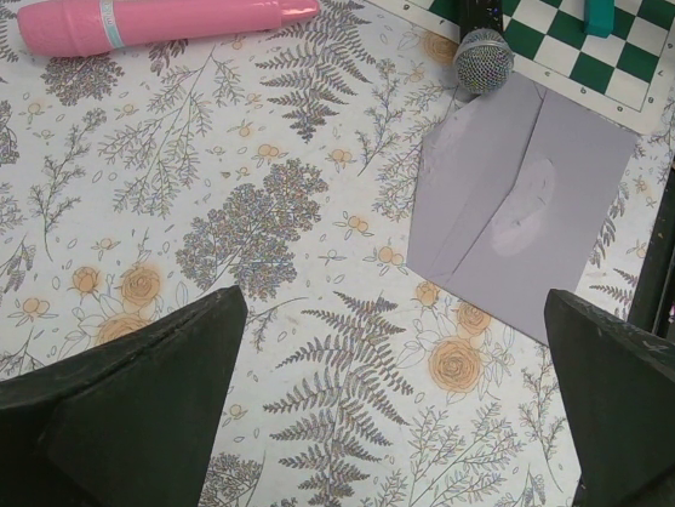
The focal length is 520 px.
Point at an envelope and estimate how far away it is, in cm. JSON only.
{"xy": [525, 157], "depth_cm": 45.4}
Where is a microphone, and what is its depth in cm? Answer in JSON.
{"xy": [482, 61], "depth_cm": 43.1}
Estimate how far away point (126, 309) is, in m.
0.373
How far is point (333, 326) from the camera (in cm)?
38.6
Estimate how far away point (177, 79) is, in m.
0.441
